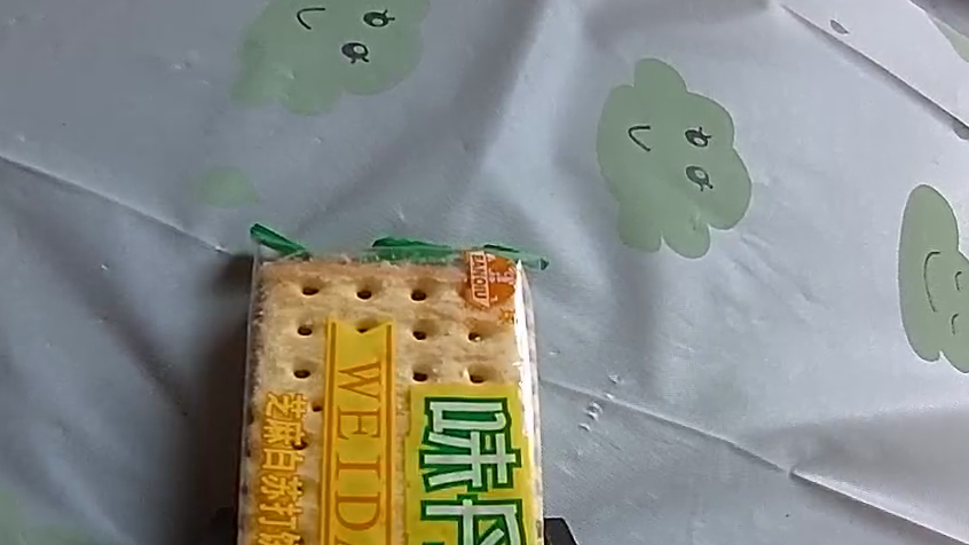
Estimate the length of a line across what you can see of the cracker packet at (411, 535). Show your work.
True size ≈ 4.6 cm
Endpoints: (238, 530), (540, 539)
Size in pixels = √((540 − 238)² + (539 − 530)²) = 302 px
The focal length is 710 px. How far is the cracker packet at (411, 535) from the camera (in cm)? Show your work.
Depth = focal length × true size / size in pixels = 710 × 4.6 / 302 = 10.8 cm
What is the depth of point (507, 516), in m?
0.10
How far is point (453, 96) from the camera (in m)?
0.17
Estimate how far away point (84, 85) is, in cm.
15.5
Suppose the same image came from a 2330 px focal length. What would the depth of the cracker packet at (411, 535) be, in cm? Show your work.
Depth = focal length × true size / size in pixels = 2330 × 4.6 / 302 = 35.5 cm
